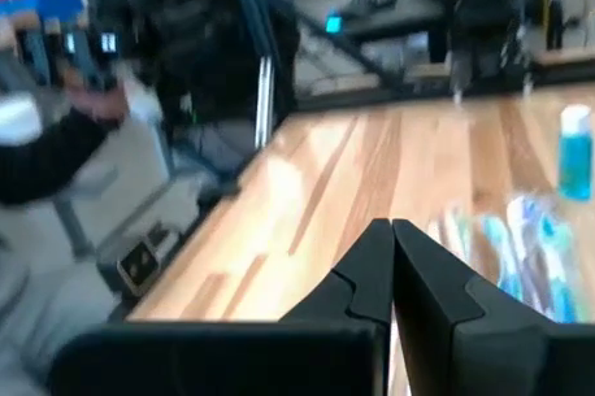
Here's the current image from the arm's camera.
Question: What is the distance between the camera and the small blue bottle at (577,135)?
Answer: 15.4 in

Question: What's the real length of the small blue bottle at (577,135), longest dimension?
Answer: 3.7 in

